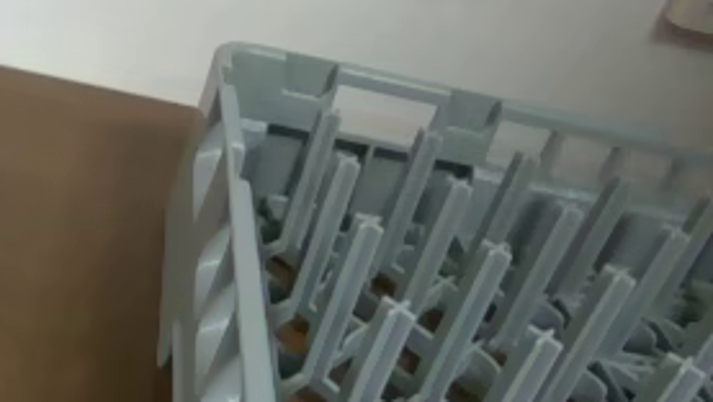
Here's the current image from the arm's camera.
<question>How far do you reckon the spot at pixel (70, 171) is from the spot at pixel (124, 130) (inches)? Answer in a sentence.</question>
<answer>The segment joining the spot at pixel (70, 171) and the spot at pixel (124, 130) has a length of 2.9 inches.</answer>
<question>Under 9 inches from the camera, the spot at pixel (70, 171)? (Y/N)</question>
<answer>N.</answer>
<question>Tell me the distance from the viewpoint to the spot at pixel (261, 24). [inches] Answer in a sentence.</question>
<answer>Relative to the camera, the spot at pixel (261, 24) sits at a depth of 23.4 inches.</answer>
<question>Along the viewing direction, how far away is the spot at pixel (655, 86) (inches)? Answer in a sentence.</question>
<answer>The image puts the spot at pixel (655, 86) at a depth of 26.3 inches.</answer>
